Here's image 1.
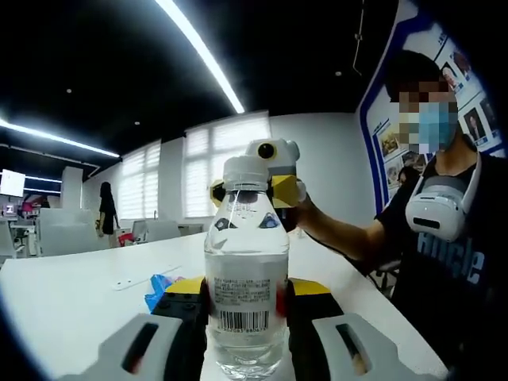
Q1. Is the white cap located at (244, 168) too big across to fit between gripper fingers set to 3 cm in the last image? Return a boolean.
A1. False

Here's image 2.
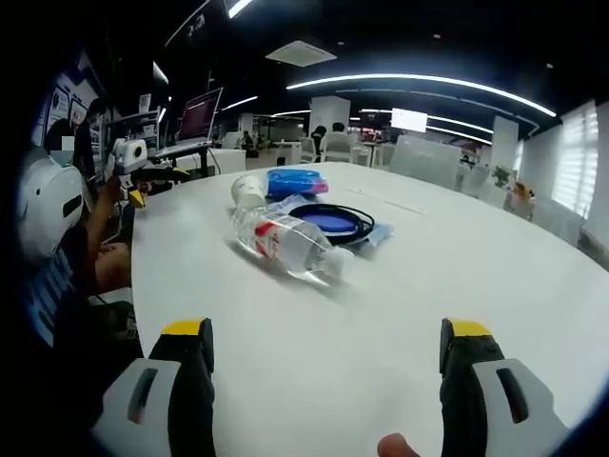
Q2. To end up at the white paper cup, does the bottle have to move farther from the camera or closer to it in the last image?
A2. Farther

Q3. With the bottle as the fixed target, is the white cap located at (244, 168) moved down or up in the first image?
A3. Down

